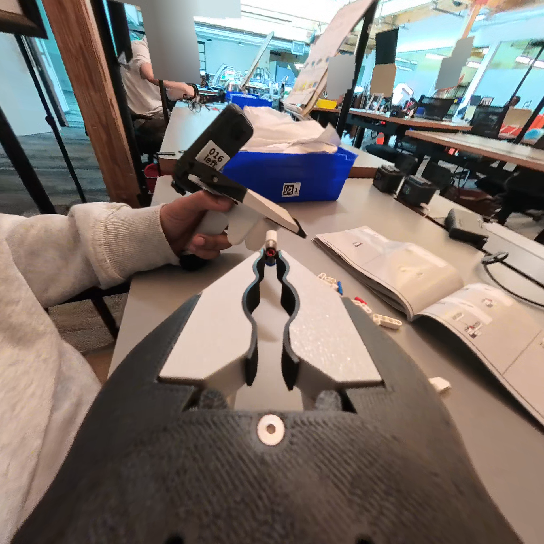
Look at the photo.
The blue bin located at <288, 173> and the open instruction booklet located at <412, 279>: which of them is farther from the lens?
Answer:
blue bin
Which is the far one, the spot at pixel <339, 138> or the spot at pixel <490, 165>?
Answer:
spot at pixel <490, 165>
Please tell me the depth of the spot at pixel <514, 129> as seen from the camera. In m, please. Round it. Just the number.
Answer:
3.1
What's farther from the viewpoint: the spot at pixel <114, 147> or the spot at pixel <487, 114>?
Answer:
spot at pixel <487, 114>
